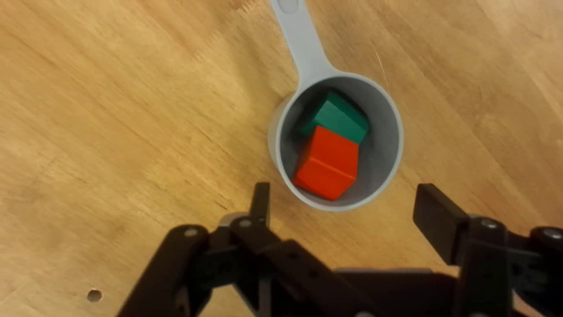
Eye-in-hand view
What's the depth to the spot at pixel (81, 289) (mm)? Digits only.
233
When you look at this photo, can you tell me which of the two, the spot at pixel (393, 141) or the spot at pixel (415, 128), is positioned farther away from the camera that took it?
spot at pixel (415, 128)
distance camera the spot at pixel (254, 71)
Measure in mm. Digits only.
238
